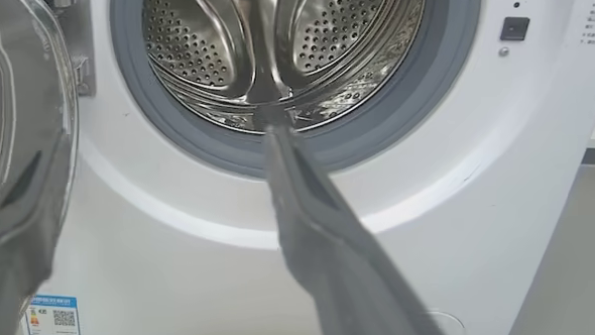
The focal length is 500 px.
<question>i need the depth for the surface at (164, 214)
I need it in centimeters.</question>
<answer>54.0 cm</answer>
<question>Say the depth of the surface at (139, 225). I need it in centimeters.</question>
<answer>53.5 cm</answer>
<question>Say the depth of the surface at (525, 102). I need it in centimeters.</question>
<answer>53.8 cm</answer>
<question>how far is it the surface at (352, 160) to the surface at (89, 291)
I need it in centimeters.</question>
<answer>34.3 cm</answer>
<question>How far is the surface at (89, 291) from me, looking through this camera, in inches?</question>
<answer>22.7 in</answer>
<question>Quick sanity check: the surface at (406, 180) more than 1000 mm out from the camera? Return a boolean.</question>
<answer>false</answer>
